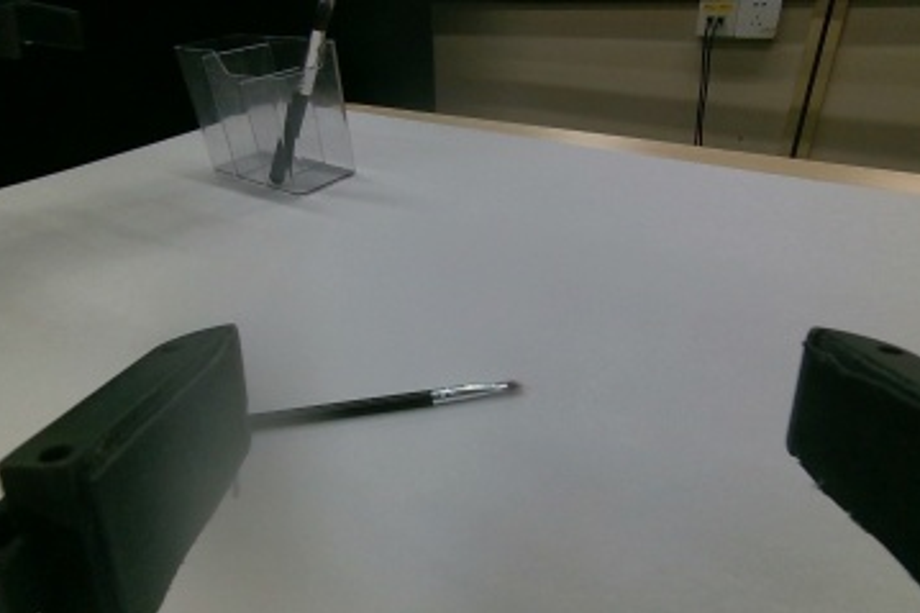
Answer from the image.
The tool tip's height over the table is 0.08 meters.
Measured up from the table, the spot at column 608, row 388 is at 0.00 meters.
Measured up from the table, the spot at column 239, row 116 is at 0.06 meters.
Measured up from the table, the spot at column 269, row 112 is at 0.06 meters.
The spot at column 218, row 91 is 0.07 meters above the table.
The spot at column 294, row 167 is 0.02 meters above the table.
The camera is 0.15 meters above the table.
